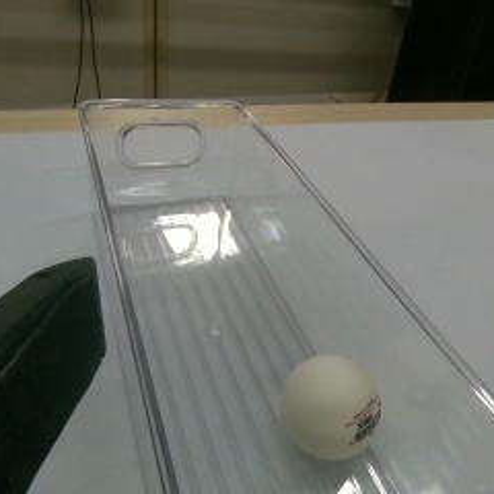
1. How wide should I open the fingers to get around the white ball? Roughly is fine.
0.04 meters.
